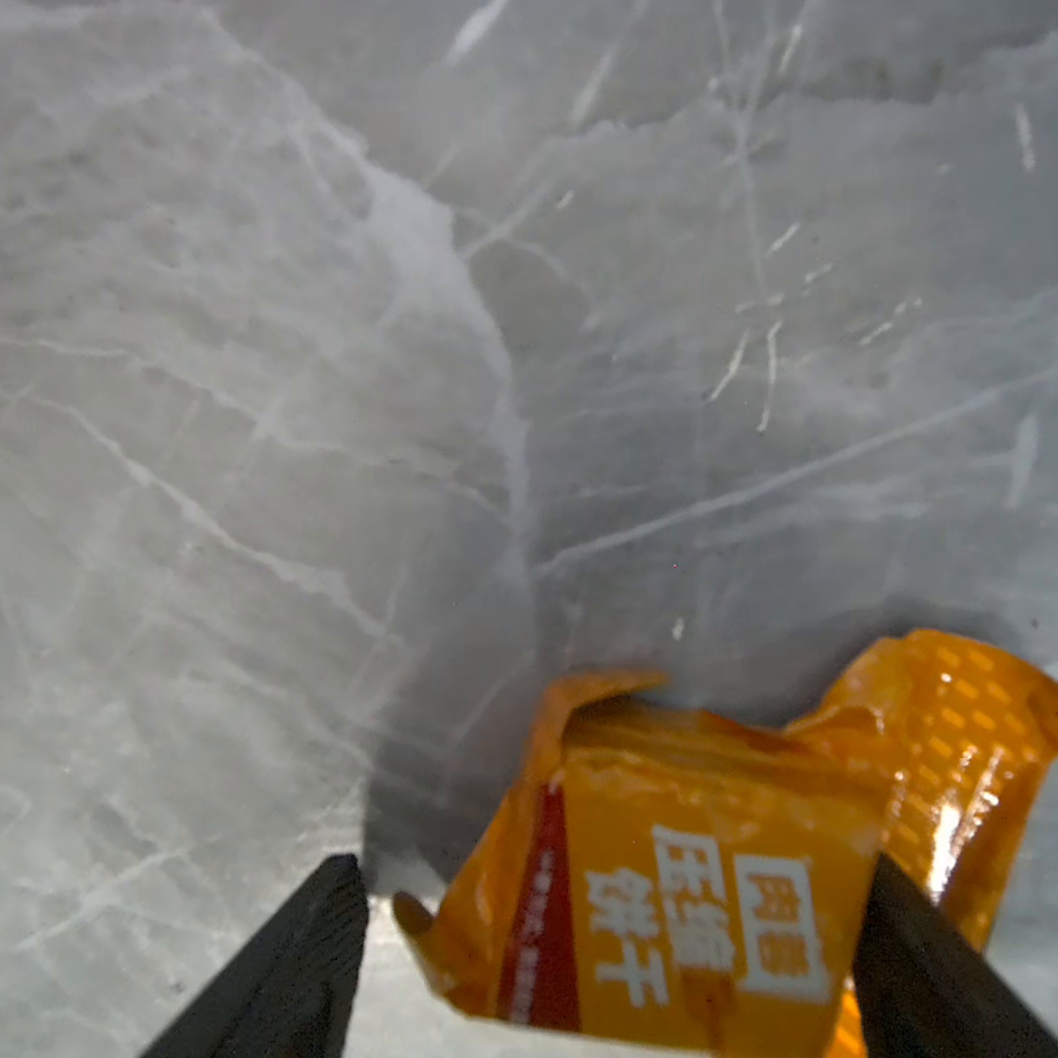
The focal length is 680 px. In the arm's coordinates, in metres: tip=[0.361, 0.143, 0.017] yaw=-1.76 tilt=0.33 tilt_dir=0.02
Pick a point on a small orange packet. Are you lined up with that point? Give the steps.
Small orange packet: pixel (655, 901)
Where the gripper would land: (595, 890)
Offset right in the image ≈ 0.007 m
Offset up in the image ≈ 0.011 m
Image right, in the arm's axes = (cos(yaw), sin(yaw)) = (cos(-1.76), sin(-1.76)) = (-0.188, -0.982)
Image up, in the arm's axes = (-sin(yaw), cos(yaw)) = (0.982, -0.188)
Move = offset right * image right + offset up * image up = 0.007 * (-0.188, -0.982) + 0.011 * (0.982, -0.188) = (0.009, -0.009) m
New position = tip + move = (0.361, 0.143) + (0.009, -0.009) = (0.370, 0.134) m
Length of the move = sqrt(0.009^2 + (-0.009)^2) = 0.013 m
Lined up (within 0.02 m)? 0.013 < 0.02, so yes
